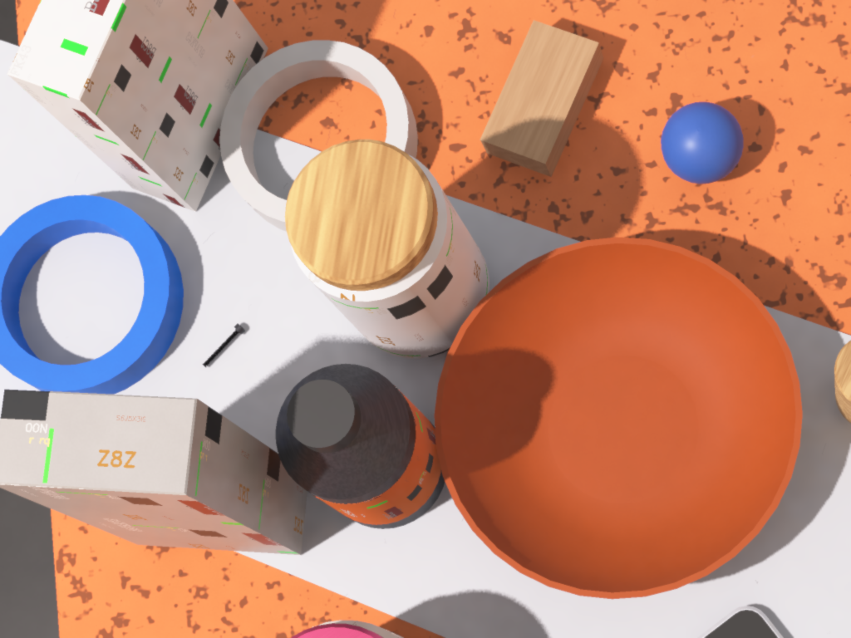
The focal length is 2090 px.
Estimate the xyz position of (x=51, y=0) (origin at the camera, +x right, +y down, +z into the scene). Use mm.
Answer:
(-166, -142, 927)

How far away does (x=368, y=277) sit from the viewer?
0.90 m

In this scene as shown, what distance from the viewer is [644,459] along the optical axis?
1.00 meters

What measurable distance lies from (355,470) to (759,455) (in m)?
0.19

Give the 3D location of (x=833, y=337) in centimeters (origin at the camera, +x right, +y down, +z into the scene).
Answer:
(19.5, 0.9, 99.7)

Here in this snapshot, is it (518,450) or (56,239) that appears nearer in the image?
(518,450)

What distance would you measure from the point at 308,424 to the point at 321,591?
0.485 ft

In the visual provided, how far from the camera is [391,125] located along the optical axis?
1.04m

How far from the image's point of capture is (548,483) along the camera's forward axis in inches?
39.47

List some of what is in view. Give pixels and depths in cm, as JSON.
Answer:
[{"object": "box", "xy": [150, 470], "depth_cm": 84.9}]

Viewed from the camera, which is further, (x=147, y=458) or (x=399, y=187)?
(x=399, y=187)

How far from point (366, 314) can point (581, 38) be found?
196 millimetres

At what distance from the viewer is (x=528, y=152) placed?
3.373 ft

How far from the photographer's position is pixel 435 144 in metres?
1.06

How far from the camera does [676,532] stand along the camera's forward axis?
97.9 cm

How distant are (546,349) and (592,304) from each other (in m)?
0.03

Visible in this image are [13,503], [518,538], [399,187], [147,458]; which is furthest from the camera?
[13,503]

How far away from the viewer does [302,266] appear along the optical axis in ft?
3.04
